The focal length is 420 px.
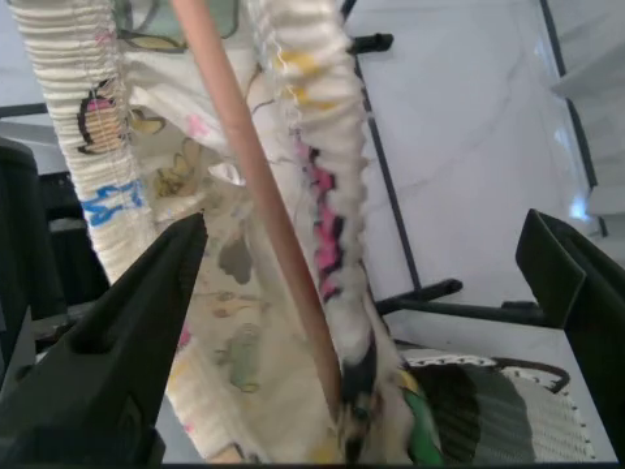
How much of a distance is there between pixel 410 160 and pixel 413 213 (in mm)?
149

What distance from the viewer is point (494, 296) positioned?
1207mm

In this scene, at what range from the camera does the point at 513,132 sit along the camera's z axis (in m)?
1.280

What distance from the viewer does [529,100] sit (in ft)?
4.290

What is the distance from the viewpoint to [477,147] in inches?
48.92

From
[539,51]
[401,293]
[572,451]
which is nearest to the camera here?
[572,451]

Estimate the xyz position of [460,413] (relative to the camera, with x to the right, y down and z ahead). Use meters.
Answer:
(0.368, 0.447, 1.030)

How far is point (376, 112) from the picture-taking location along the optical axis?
117.6cm

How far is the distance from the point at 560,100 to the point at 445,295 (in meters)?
0.772

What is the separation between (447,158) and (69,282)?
3.233 feet

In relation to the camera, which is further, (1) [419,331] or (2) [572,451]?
(1) [419,331]

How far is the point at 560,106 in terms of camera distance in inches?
52.54

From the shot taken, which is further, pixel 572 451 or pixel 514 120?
pixel 514 120

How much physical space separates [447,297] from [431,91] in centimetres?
59.8

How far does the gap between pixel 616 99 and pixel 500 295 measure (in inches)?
26.97

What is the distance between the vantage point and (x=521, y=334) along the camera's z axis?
1220mm

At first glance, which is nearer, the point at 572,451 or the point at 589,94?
the point at 572,451

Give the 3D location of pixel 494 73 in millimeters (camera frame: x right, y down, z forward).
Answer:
(565, -500, 1284)

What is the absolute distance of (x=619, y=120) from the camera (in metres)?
1.219

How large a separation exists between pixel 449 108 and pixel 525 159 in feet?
0.967

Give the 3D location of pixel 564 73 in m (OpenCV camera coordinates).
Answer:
(0.819, -0.523, 1.325)

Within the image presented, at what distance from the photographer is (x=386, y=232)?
114.2cm

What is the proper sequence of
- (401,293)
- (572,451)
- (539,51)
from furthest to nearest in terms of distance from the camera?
(539,51), (401,293), (572,451)
